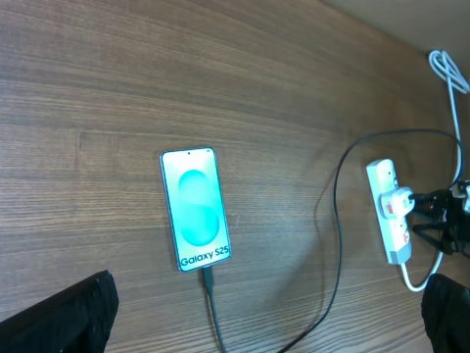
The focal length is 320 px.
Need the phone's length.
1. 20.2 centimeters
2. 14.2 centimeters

2

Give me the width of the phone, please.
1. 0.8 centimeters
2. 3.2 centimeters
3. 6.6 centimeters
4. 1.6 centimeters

3

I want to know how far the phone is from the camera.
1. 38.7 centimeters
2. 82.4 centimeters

1

